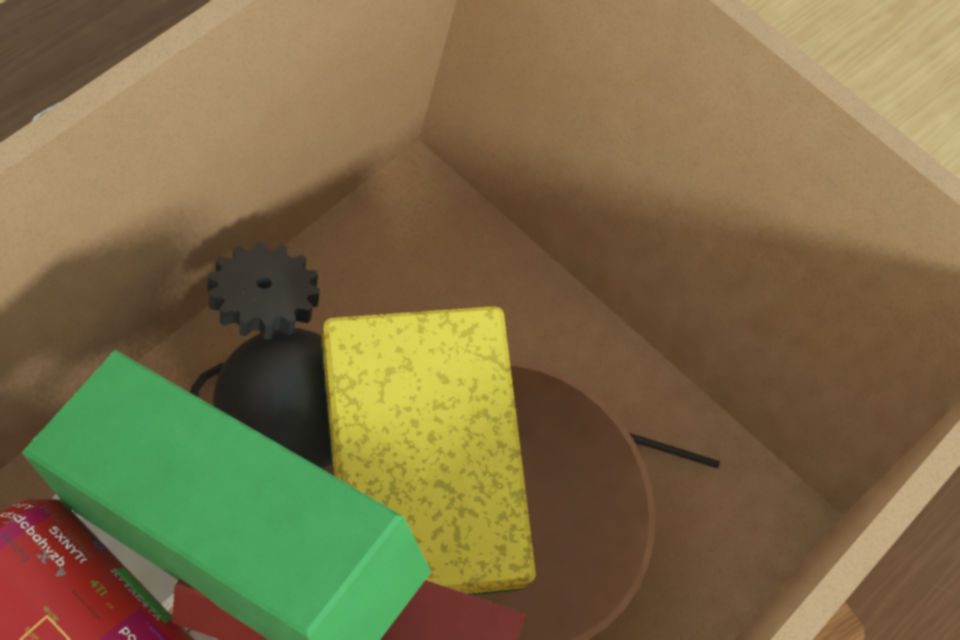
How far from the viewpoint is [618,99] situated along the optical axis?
71.2 centimetres

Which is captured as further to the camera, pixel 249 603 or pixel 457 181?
pixel 457 181

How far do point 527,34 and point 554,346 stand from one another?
0.516ft

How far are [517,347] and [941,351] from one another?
21.2 centimetres

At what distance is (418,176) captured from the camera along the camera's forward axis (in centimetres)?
83.4

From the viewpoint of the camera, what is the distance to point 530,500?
0.75 meters

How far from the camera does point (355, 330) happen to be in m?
0.66

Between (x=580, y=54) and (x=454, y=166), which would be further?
(x=454, y=166)

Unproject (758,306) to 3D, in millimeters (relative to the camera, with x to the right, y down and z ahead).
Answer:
(123, -6, 733)

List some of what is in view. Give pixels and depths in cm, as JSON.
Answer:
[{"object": "sponge", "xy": [434, 437], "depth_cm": 65.1}, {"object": "block", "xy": [228, 509], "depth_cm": 51.3}]

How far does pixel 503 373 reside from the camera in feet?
2.17

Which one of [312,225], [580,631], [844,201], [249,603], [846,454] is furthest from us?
[312,225]

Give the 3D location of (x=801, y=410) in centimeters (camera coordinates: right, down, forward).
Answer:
(14.7, 4.1, 75.8)

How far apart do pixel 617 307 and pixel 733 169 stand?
0.14 m

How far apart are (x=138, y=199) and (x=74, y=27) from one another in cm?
24.1

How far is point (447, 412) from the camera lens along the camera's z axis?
655 millimetres

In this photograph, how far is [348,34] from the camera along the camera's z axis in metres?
0.68

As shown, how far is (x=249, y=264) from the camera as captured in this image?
27.56 inches
